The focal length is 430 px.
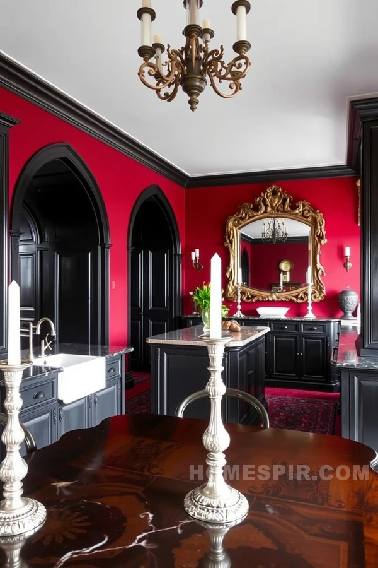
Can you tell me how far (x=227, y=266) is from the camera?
6.60 m

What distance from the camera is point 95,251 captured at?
475 cm

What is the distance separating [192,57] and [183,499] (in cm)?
162

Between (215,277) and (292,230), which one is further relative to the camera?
(292,230)

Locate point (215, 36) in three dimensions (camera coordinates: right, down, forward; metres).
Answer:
(0.18, -1.68, 2.92)

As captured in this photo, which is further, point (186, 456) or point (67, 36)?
point (67, 36)

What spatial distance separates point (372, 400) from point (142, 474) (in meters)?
2.13

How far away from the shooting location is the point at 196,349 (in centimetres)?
366

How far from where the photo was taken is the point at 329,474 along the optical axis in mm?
1264

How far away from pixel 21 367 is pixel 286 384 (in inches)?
209

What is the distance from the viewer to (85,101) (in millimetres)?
3867

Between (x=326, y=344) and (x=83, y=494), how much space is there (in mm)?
4967

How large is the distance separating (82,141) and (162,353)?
2.21 meters

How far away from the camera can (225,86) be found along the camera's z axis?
360cm

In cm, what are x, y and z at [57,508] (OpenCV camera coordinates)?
(-32, 55, 105)

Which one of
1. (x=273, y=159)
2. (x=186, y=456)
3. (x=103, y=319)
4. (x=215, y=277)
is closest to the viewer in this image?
(x=215, y=277)

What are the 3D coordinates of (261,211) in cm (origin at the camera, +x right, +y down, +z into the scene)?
(107, -107, 639)

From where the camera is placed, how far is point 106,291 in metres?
4.71

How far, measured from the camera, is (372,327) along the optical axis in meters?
3.23

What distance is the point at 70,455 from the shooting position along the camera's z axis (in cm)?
139

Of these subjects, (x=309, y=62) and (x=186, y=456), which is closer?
(x=186, y=456)

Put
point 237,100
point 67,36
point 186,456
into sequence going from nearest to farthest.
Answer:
point 186,456
point 67,36
point 237,100

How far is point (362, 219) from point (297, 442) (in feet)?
7.43
